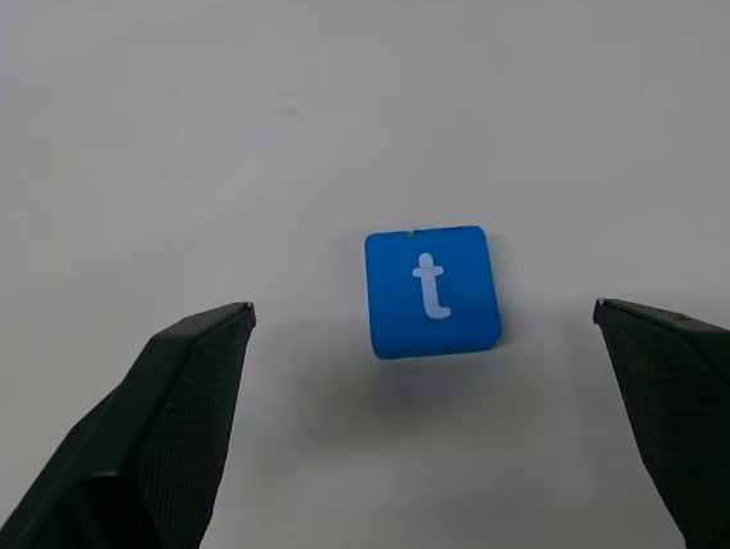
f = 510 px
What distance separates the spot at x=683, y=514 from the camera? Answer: approx. 2.9in
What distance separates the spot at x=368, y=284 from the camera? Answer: approx. 4.9in
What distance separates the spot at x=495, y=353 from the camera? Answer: approx. 5.2in
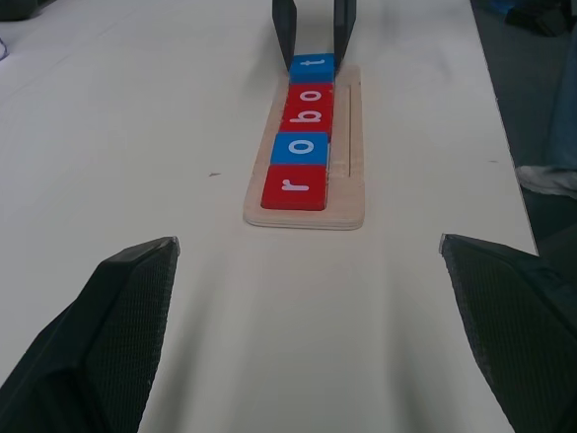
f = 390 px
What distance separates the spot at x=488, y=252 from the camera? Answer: approx. 3.3in
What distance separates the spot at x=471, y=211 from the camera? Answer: approx. 7.4in
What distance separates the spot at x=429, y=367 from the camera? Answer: approx. 5.4in
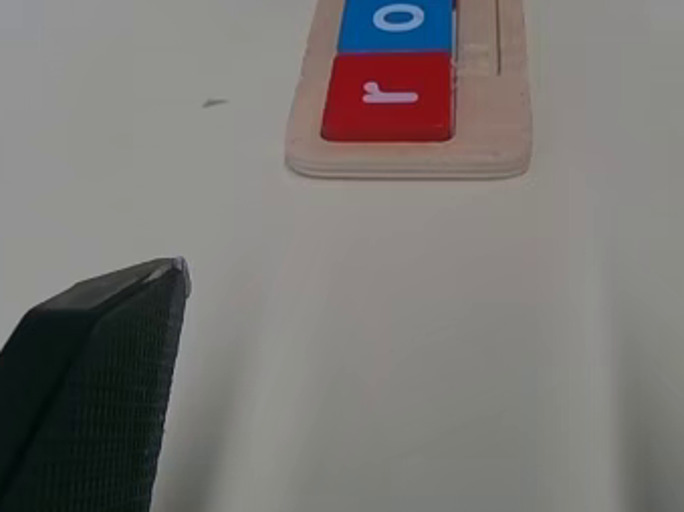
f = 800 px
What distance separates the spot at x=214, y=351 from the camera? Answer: approx. 6.2in
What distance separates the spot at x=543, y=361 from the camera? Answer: approx. 5.9in
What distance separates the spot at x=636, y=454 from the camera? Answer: approx. 5.3in
